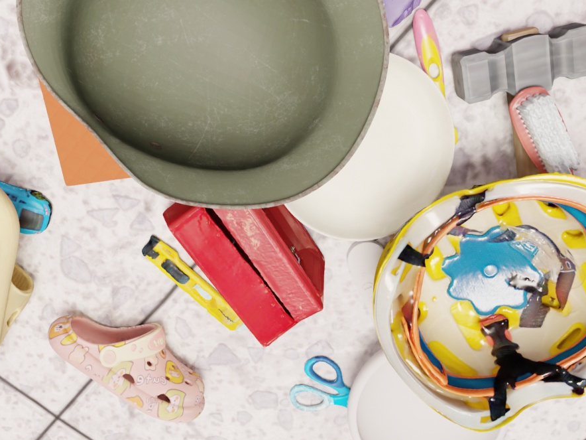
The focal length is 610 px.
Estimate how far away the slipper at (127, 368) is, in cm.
68.4
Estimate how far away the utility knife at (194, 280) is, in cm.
68.8
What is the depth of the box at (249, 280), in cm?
60.8
